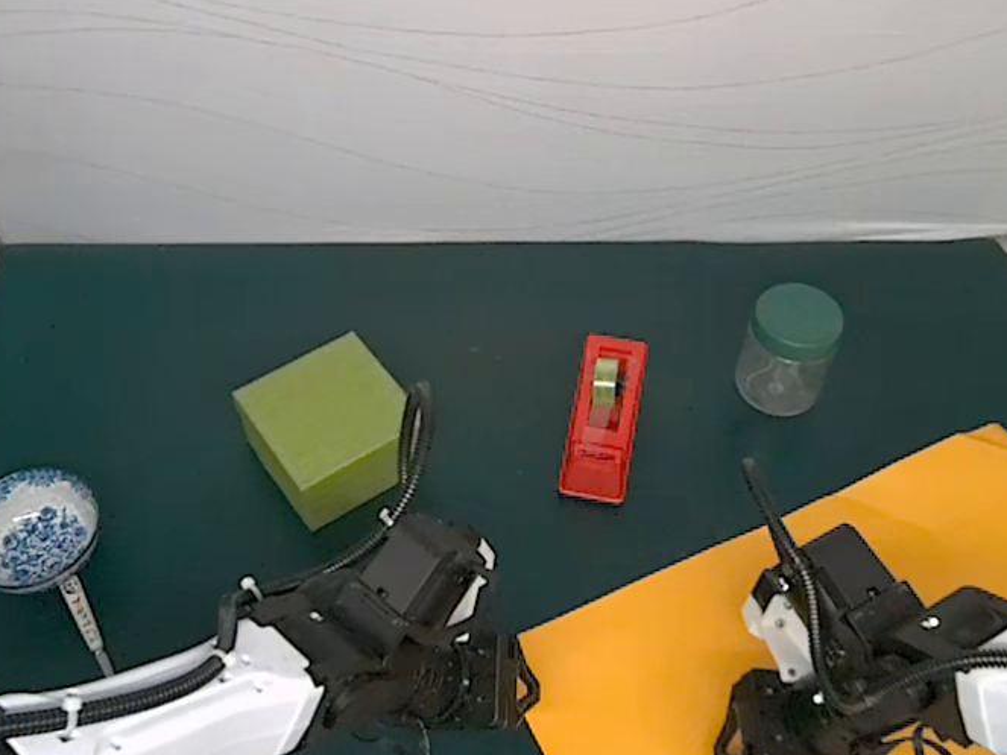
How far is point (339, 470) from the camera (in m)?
0.969
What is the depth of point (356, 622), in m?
0.676
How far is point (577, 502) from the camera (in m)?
1.033
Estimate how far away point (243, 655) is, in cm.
59.2
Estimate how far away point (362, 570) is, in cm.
69.3
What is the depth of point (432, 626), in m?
0.711
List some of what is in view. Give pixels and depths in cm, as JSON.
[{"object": "red tape dispenser", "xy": [600, 461], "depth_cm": 98.8}, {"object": "glass jar green lid", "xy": [789, 338], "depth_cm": 103.5}, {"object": "blue white ceramic spoon", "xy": [25, 530], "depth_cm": 99.8}]
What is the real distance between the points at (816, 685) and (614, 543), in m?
0.290
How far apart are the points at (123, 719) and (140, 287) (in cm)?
78.6
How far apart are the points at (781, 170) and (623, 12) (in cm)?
29.7
